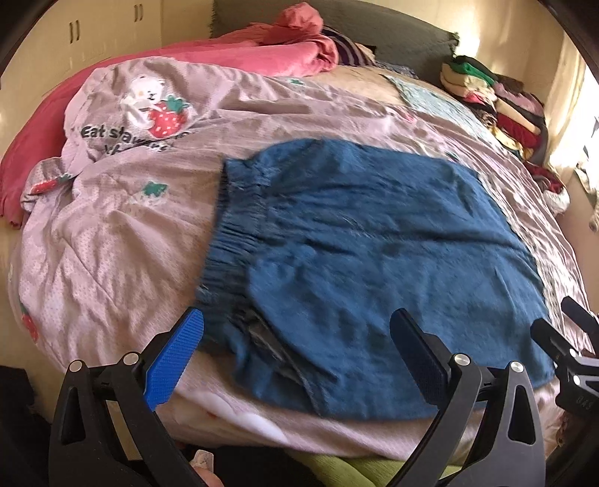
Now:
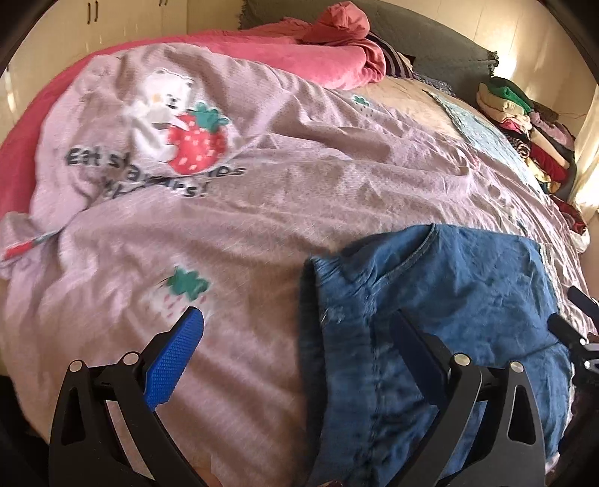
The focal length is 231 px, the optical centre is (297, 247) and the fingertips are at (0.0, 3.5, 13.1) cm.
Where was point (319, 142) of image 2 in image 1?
[254, 112]
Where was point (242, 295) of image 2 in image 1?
[186, 190]
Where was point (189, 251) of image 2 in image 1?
[158, 174]
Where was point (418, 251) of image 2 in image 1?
[305, 151]
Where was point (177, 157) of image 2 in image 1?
[154, 127]
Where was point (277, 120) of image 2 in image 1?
[224, 101]
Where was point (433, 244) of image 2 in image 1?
[318, 148]
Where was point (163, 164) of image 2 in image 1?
[145, 131]
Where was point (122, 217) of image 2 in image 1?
[117, 164]
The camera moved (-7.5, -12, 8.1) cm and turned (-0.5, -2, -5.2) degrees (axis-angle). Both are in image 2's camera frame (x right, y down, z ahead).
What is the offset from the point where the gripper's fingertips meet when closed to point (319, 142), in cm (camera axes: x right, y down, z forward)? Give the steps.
Same point in image 1: (254, 112)
Lens distortion: too large to triangulate
Estimated depth ≈ 28.3 cm
Right of the camera ≈ 2.9 cm
Down from the camera ≈ -13.8 cm
From the fingertips = (right, down, depth) − fingertips = (2.9, -13.8, 28.3) − (0.0, 3.5, 13.1) = (2.9, -17.3, 15.2) cm
Would closing now pinch that exact spot? no
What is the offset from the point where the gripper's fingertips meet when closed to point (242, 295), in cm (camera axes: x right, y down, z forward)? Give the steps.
Same point in image 1: (186, 190)
Lens distortion: too large to triangulate
Estimated depth ≈ 17.0 cm
Right of the camera ≈ -4.2 cm
Down from the camera ≈ 3.7 cm
From the fingertips = (right, down, depth) − fingertips = (-4.2, 3.7, 17.0) − (0.0, 3.5, 13.1) = (-4.2, 0.2, 3.9) cm
Would closing now pinch that exact spot? no
